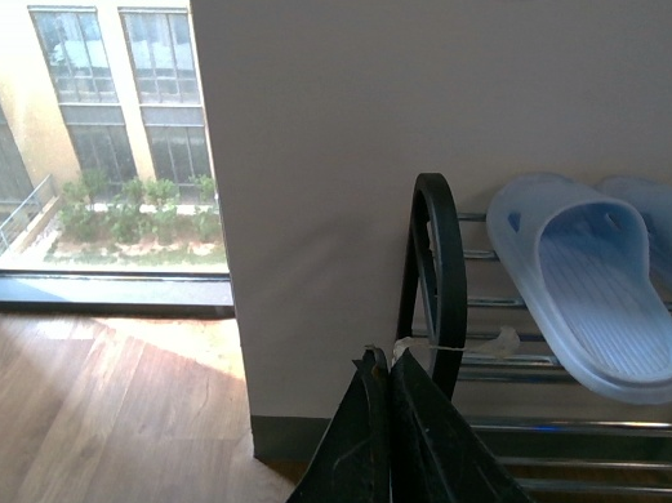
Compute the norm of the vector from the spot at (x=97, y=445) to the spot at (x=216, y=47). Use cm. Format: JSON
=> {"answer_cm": 70.0}
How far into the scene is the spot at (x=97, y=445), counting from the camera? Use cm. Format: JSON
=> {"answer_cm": 83.6}
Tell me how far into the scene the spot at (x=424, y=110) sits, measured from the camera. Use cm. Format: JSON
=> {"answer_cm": 45.2}
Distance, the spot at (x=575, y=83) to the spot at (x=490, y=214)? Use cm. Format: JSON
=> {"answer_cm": 13.2}
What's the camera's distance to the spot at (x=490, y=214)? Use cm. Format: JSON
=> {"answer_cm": 44.5}
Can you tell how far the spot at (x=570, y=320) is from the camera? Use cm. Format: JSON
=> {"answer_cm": 33.7}
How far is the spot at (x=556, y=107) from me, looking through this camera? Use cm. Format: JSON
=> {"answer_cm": 44.7}
